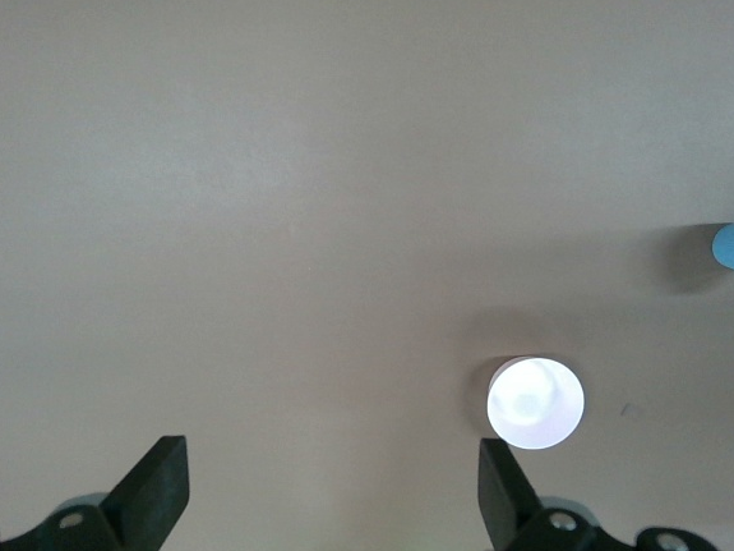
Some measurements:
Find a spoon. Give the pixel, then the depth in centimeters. No spoon in view, so I can't say.
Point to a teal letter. No teal letter in view, so I can't say.
Where in the image do you see the table, and how far from the camera (in centimeters)? (333,460), 67 centimeters
